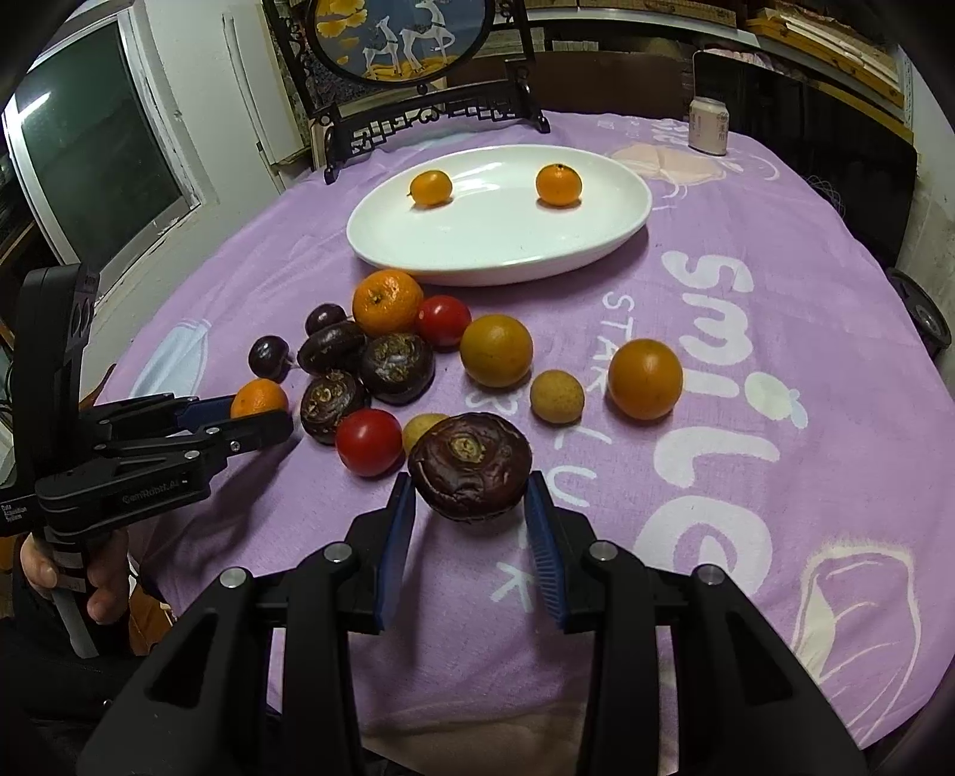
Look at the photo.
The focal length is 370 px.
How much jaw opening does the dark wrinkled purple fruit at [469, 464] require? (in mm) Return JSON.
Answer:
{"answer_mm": 39}
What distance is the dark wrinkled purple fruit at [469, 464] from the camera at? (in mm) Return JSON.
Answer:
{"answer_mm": 113}
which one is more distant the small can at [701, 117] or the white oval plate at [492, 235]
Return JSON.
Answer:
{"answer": "small can"}
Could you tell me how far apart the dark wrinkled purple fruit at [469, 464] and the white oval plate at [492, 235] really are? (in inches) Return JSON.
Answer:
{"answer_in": 8.7}
